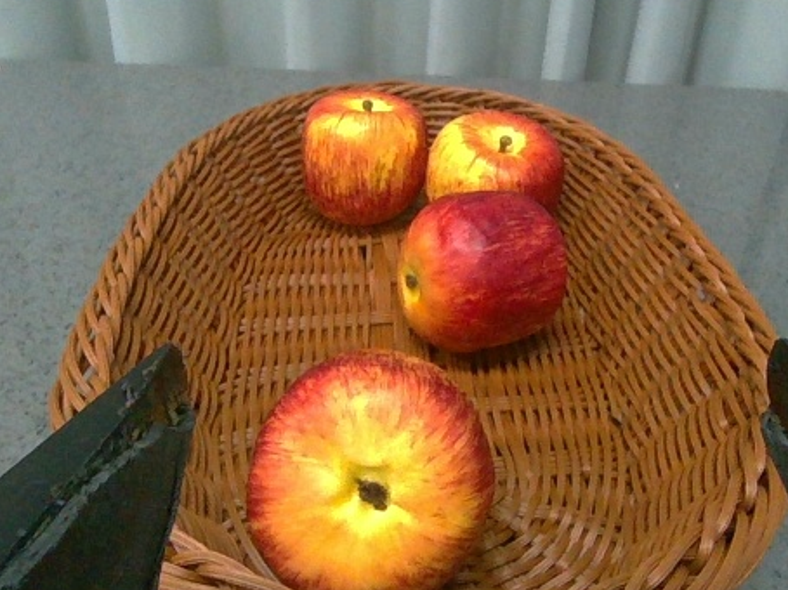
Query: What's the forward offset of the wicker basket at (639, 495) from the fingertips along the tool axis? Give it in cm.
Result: 7.7 centimetres
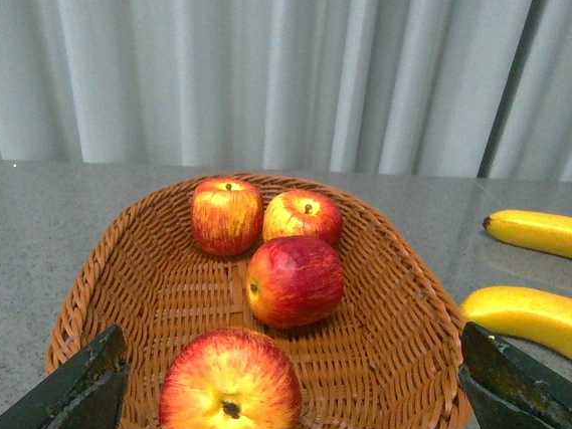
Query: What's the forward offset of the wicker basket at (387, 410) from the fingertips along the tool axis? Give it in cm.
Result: 7.9 centimetres
